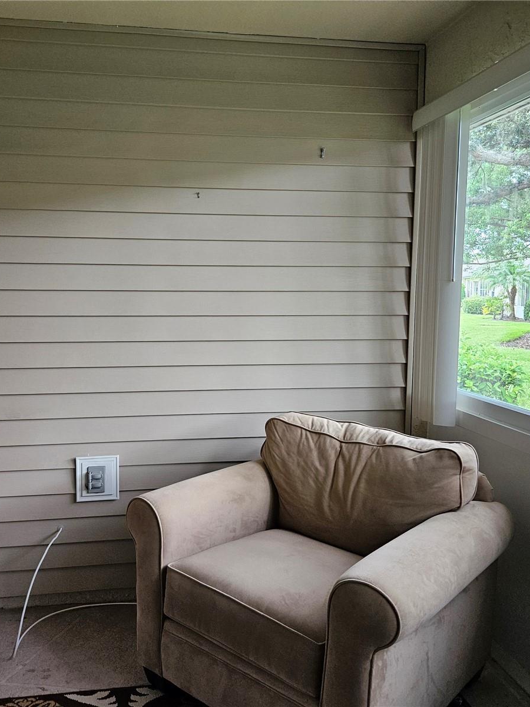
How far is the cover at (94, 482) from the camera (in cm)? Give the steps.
Edges: (96, 456), (96, 501)
Physical size ≈ 19.8 cm
Apparent size = 501 - 456 = 45 px
Focal length ≈ 630 px
Depth = focal length * physical size / apparent size = 630 * 19.8 / 45 = 277.2 cm
